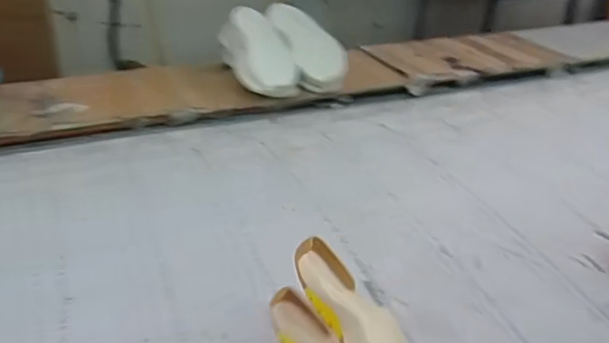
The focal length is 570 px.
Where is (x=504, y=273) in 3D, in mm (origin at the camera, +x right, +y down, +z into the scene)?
(261, 134, 768)

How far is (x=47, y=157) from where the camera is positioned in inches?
37.32

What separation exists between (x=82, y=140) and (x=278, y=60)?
0.456 meters

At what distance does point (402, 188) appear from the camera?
93.3cm

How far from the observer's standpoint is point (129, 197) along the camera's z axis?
2.965 feet

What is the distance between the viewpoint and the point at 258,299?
2.257 feet

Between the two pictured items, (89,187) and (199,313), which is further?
(89,187)

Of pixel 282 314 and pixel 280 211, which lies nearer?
pixel 282 314

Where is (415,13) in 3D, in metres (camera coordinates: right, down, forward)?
(0.530, -0.761, 2.765)

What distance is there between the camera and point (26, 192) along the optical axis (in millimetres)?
868

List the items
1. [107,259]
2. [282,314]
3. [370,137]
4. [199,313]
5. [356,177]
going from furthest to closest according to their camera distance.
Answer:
[370,137] → [356,177] → [107,259] → [199,313] → [282,314]

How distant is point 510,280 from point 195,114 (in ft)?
2.158

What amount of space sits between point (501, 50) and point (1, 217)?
4.078 feet

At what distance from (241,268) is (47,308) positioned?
242mm

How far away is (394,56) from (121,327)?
1018 mm

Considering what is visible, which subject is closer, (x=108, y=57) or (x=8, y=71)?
(x=8, y=71)

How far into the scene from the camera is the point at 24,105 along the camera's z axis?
1.103 meters

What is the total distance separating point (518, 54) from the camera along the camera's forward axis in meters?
1.484

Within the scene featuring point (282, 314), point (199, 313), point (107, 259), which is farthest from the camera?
point (107, 259)

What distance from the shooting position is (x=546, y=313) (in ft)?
2.320

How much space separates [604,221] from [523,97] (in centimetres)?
46.8

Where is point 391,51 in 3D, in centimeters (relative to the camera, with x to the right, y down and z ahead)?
(21.7, -30.3, 144.4)

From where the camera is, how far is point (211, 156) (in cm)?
101.7
